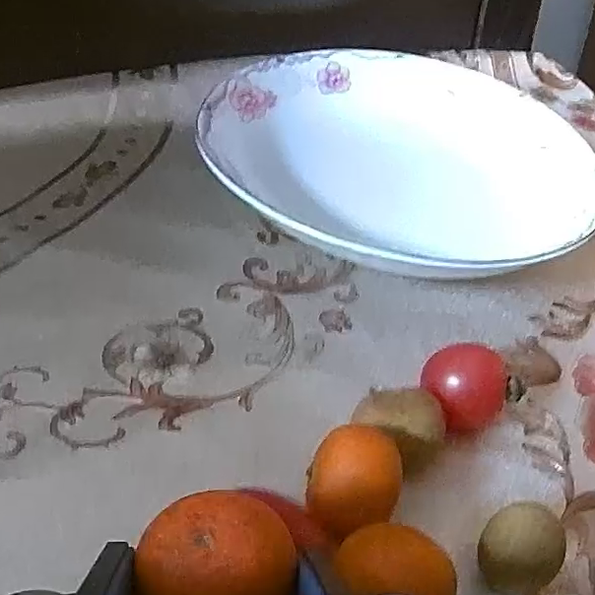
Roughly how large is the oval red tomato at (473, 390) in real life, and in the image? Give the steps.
Real span ≈ 2.8 cm
Opposite edges: (446, 346), (492, 420)
Span in the image = √((492 - 446)² + (420 - 346)²) = 87 px
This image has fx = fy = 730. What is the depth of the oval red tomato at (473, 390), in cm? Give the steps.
Depth = focal length × real span / span in the image = 730 × 2.8 / 87 = 23.5 cm
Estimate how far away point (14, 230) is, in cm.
29.8
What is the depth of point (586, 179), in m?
0.288
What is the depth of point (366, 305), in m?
0.276
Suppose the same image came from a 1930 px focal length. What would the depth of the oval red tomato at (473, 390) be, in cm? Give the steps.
Depth = focal length × real span / span in the image = 1930 × 2.8 / 87 = 62.1 cm
